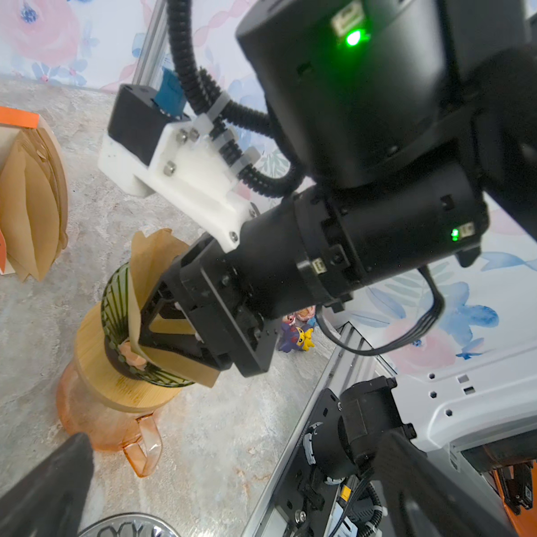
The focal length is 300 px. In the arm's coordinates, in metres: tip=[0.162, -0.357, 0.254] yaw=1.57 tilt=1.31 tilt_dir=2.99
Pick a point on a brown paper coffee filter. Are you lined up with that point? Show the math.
Brown paper coffee filter: pixel (145, 263)
Going straight down, the gripper lands: below the image
Error right in the image ≈ -0.036 m
Error up in the image ≈ 0.108 m
Image right, in the arm's axes = (cos(yaw), sin(yaw)) = (cos(1.57), sin(1.57)) = (0.001, 1.000)
Image up, in the arm's axes = (-sin(yaw), cos(yaw)) = (-1.000, 0.001)
Move = error right * image right + error up * image up = -0.036 * (0.001, 1.000) + 0.108 * (-1.000, 0.001) = (-0.108, -0.036) m
Target = tip + move = (0.162, -0.357) + (-0.108, -0.036) = (0.054, -0.393) m
Length of the move = sqrt((-0.108)^2 + (-0.036)^2) = 0.114 m
Lined up (within 0.02 m)? 0.114 >= 0.02, so no
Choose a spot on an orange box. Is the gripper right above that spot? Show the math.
Orange box: pixel (2, 121)
Going straight down, the gripper lands: below the image
Error right in the image ≈ -0.201 m
Error up in the image ≈ 0.292 m
Image right, in the arm's axes = (cos(yaw), sin(yaw)) = (cos(1.57), sin(1.57)) = (0.001, 1.000)
Image up, in the arm's axes = (-sin(yaw), cos(yaw)) = (-1.000, 0.001)
Move = error right * image right + error up * image up = -0.201 * (0.001, 1.000) + 0.292 * (-1.000, 0.001) = (-0.292, -0.201) m
Target = tip + move = (0.162, -0.357) + (-0.292, -0.201) = (-0.130, -0.558) m
Length of the move = sqrt((-0.292)^2 + (-0.201)^2) = 0.354 m
Lined up (within 0.02 m)? 0.354 >= 0.02, so no
